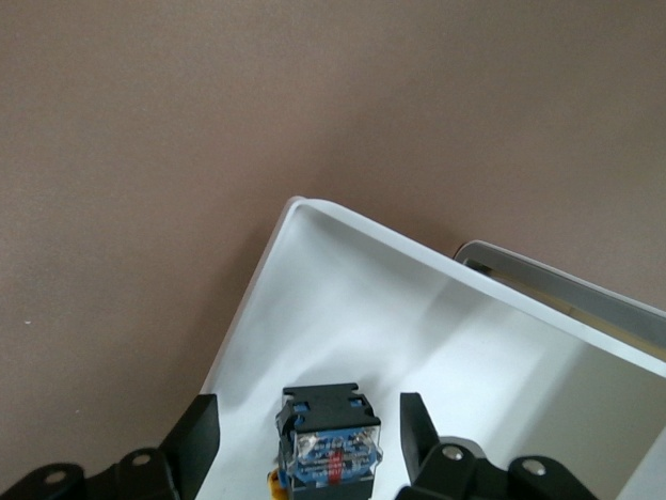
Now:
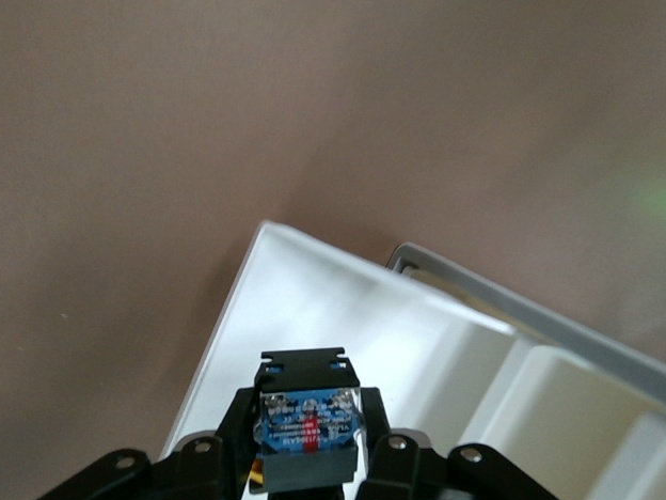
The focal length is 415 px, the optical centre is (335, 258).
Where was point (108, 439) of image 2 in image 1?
hidden
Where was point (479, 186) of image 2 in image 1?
[569, 171]
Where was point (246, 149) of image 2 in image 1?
[272, 107]
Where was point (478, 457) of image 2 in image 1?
on the gripper
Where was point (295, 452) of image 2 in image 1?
moved
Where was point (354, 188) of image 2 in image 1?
[412, 167]
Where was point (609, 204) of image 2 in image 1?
out of view
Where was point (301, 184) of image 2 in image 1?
[343, 158]
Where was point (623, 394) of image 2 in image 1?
out of view
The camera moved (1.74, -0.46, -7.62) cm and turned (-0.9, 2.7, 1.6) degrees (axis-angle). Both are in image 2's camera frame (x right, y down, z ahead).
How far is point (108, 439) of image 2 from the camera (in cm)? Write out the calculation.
In image 1: hidden, so can't triangulate
Estimated depth ~ 31.8 cm
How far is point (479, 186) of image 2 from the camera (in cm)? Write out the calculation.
In image 1: (569, 171)
Lens distortion: small
Without the rotation = (569, 171) rotated by (0.9, -2.7, -1.6) degrees = (542, 160)
Shift in x = 542 - 479 = 63 px
Pixels from centre = 542 - 335 = 207 px
Depth = (focal length * move right - pixels from centre * move ahead) / shift = (415 * 1.74 - 207 * (-7.62)) / 63 = (722.1 - (-1577.34)) / 63 = 2299.44 / 63 = 36.5 cm
